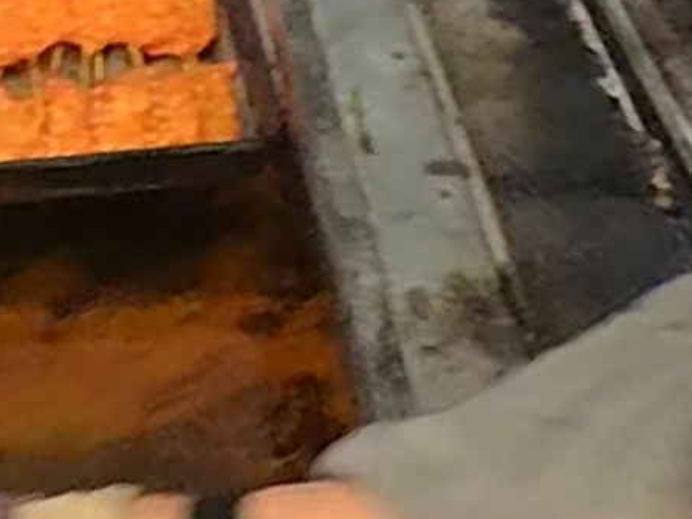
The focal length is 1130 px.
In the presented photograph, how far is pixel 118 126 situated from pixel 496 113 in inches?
12.10

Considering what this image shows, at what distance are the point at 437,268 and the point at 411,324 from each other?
44 millimetres

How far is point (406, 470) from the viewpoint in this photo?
0.361 meters

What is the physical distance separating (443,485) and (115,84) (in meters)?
0.672

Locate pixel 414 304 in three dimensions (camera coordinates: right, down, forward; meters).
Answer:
(0.033, 0.023, 0.597)

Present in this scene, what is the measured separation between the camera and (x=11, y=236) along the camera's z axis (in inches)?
32.71

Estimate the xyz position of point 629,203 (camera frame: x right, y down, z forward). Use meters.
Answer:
(0.169, -0.034, 0.739)

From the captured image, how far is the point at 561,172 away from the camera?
2.510 ft

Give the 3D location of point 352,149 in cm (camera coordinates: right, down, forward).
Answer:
(0.2, -6.3, 66.7)

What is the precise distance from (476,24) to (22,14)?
0.441 m

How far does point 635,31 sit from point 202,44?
40.0 cm

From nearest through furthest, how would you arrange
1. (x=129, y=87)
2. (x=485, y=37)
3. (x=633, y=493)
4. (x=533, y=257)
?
(x=633, y=493)
(x=533, y=257)
(x=485, y=37)
(x=129, y=87)

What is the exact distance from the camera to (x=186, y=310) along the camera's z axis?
85.5 cm

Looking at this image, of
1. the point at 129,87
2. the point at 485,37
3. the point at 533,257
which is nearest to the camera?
the point at 533,257

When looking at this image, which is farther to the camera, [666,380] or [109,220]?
[109,220]

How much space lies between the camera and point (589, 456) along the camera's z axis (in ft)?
1.174

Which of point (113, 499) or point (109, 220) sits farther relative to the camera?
point (109, 220)

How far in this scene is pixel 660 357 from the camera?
0.386m

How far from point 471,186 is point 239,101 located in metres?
0.310

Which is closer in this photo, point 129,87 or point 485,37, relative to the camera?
point 485,37

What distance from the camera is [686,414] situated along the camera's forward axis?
1.199ft

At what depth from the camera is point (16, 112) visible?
0.898m

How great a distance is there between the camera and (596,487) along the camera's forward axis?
352 millimetres
